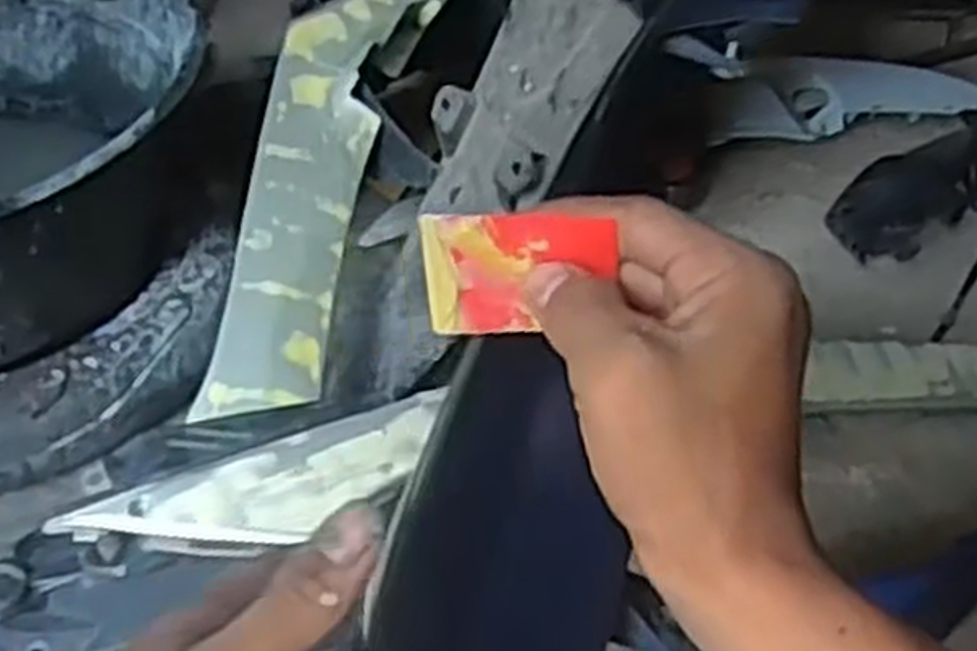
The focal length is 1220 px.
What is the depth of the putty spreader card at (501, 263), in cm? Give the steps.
Opposite edges: (425, 278), (619, 265)
Physical size: about 5.9 cm
Size in the image = sqrt((619 - 425)^2 + (278 - 265)^2) = 194 px
Depth = focal length * physical size / size in the image = 1220 * 5.9 / 194 = 37.1 cm
